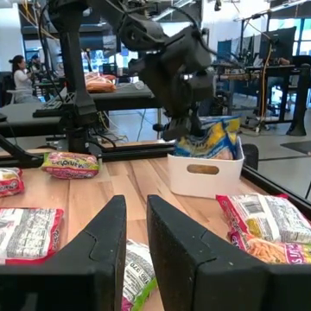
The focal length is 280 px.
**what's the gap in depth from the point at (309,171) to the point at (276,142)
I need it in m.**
0.95

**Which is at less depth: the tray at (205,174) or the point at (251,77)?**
tray at (205,174)

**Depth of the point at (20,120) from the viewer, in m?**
0.95

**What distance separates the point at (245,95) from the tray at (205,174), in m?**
4.53

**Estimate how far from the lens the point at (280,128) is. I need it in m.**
4.36

